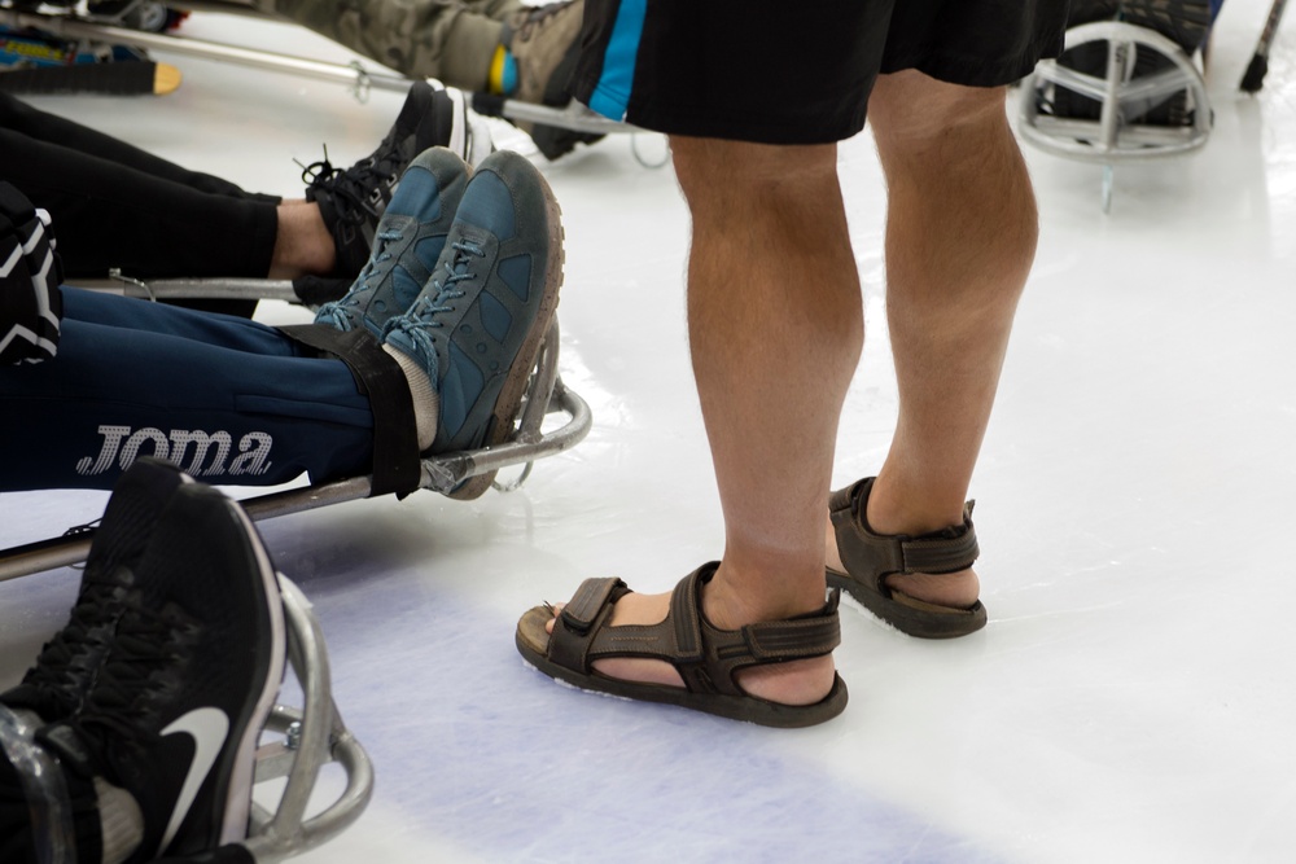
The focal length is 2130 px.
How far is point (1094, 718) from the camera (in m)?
1.620
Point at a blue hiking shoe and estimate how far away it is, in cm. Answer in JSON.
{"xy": [487, 306], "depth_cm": 178.1}
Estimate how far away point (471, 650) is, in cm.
169.5
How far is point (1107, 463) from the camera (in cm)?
201.8
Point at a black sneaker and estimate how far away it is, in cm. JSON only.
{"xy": [380, 172], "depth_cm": 214.6}
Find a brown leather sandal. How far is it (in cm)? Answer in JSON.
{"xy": [682, 652], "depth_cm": 160.6}
